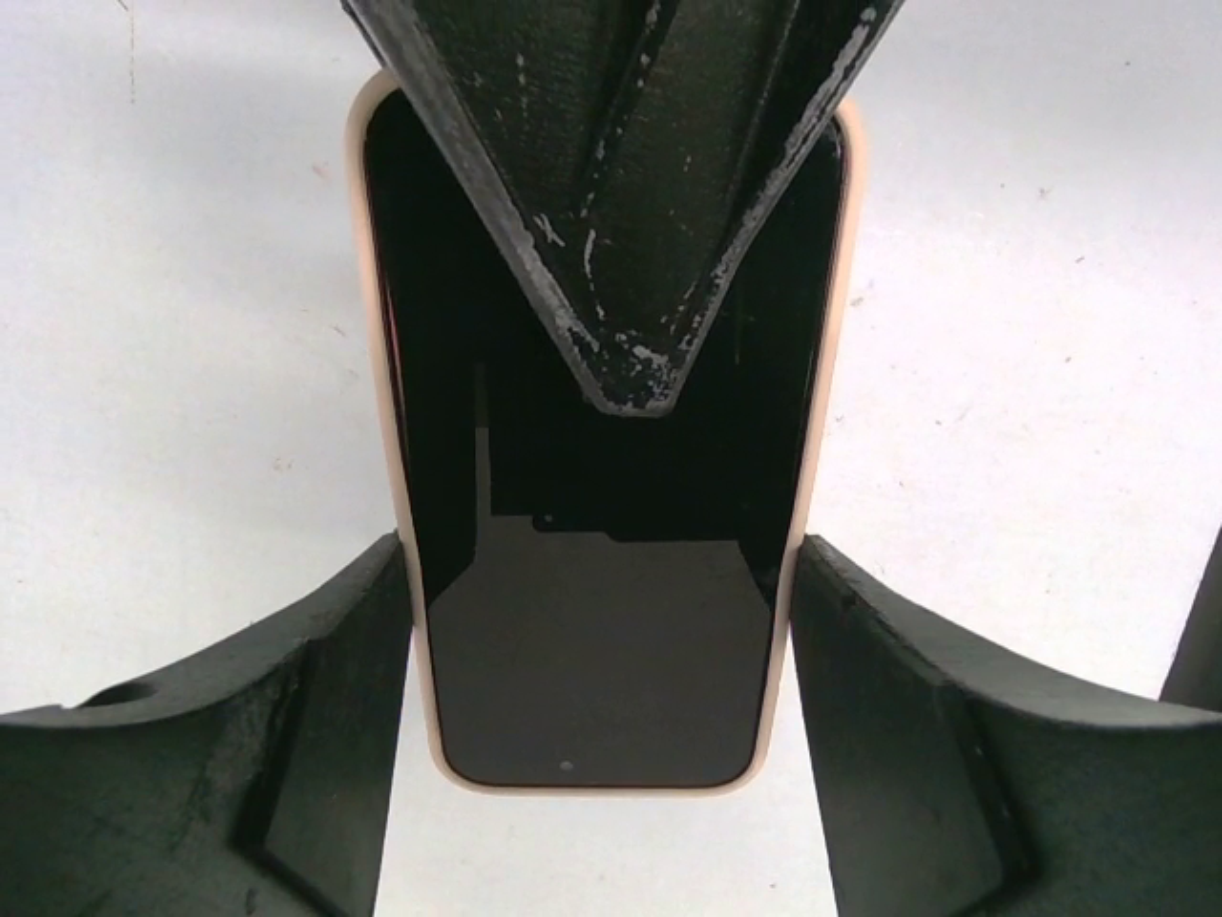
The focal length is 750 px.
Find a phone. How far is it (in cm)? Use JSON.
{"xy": [600, 558], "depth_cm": 13.8}
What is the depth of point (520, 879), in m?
0.302
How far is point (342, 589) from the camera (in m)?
0.114
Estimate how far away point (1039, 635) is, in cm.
26.2
